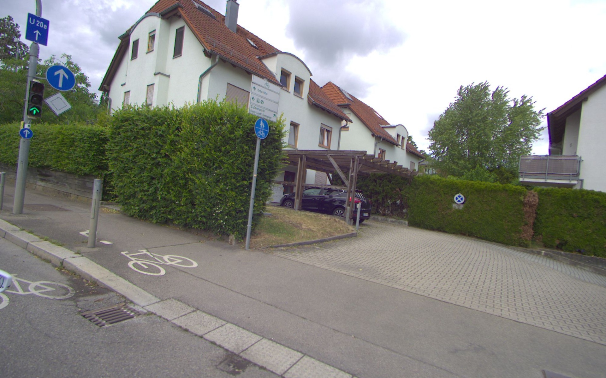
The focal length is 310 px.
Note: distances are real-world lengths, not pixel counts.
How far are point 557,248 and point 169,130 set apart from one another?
14.7m

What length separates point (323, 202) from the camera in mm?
12719

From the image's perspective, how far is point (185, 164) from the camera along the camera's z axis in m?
7.20

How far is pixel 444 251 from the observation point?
9386 millimetres

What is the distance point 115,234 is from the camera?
6802 millimetres

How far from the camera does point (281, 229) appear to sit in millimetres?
8765

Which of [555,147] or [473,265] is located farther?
[555,147]

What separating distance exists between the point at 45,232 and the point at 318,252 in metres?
5.69

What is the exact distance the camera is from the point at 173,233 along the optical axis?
24.9 ft

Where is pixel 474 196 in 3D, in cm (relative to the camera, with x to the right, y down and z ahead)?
(737, -6, 1353)

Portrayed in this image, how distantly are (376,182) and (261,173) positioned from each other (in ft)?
34.1

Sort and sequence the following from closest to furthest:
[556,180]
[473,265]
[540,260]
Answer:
[473,265] < [540,260] < [556,180]

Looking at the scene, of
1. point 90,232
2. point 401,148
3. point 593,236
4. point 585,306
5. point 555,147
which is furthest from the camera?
point 401,148

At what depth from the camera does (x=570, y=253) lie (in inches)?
469

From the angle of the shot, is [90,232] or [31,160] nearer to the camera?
[90,232]

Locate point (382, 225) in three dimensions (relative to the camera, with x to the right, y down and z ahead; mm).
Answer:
(3613, 1225, 14378)

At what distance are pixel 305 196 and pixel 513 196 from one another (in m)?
8.51

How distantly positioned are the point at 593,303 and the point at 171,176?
9.17 meters

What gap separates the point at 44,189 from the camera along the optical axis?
43.2 ft

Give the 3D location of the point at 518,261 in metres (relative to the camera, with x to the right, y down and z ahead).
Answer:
(6.61, 1.90, 9.61)

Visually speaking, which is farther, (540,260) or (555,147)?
(555,147)

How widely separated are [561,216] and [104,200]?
1709 centimetres

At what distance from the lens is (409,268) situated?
6.74 meters
